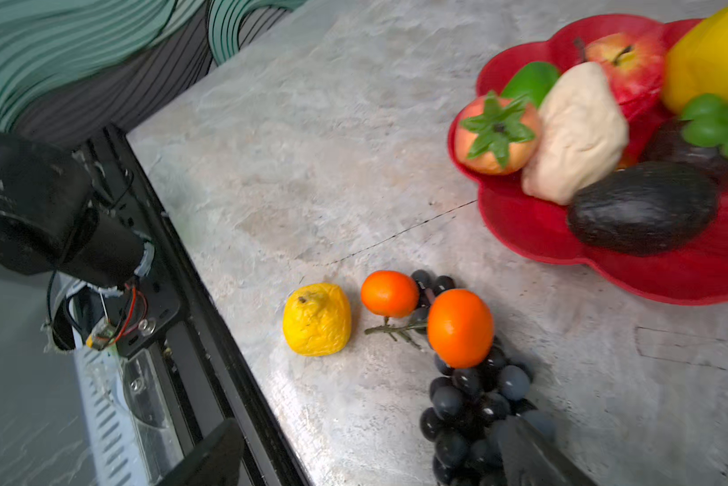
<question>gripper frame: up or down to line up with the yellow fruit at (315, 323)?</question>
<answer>down</answer>
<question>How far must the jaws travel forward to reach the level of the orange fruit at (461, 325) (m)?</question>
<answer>0.070 meters</answer>
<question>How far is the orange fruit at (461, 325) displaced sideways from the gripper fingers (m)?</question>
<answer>0.051 meters right</answer>
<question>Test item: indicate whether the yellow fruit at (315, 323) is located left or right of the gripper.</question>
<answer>left</answer>
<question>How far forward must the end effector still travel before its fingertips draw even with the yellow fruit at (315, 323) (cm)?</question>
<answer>11.1 centimeters</answer>
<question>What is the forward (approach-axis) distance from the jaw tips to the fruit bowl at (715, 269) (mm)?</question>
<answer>93 millimeters</answer>
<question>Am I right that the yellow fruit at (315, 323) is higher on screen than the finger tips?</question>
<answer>yes</answer>
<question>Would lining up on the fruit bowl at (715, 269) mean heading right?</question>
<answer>yes</answer>
